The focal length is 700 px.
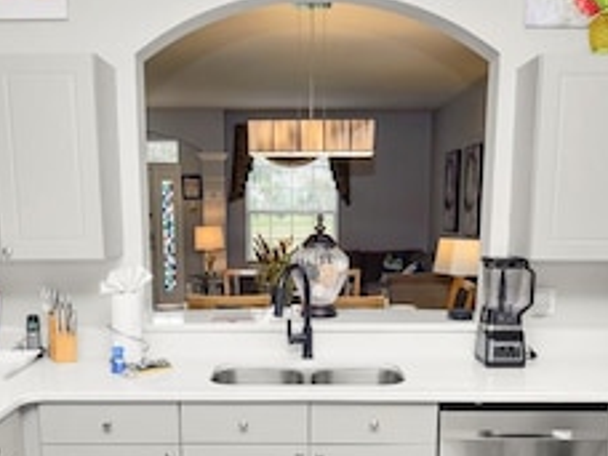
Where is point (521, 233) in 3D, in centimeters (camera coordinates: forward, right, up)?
(286, 88, -4)

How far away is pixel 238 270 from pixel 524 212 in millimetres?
6773

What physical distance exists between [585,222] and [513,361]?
60cm

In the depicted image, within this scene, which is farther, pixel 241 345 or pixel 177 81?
pixel 177 81

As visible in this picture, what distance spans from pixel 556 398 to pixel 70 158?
1953mm

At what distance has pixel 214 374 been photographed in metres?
2.77

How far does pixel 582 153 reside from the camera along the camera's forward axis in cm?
269

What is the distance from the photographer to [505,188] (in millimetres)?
2994

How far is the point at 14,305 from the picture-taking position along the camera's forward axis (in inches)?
118

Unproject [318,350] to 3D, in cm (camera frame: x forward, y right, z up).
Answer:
(301, 7, -55)

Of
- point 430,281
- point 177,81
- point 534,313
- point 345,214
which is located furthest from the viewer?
point 345,214

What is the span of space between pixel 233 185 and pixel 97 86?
702 centimetres

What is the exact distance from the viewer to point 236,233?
33.7 feet

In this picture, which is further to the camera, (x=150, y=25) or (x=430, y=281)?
(x=430, y=281)

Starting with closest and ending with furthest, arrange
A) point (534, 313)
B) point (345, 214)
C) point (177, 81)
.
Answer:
point (534, 313), point (177, 81), point (345, 214)

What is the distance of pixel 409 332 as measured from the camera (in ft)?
9.86

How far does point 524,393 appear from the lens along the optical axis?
237 centimetres

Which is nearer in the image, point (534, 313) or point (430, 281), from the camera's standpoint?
point (534, 313)

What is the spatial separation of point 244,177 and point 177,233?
116 cm

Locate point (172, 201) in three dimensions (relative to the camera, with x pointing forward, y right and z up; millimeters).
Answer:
(9365, -1714, 283)

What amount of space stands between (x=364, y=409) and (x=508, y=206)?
3.75 ft

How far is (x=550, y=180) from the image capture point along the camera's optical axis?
2.70m

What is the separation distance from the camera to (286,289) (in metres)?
3.10
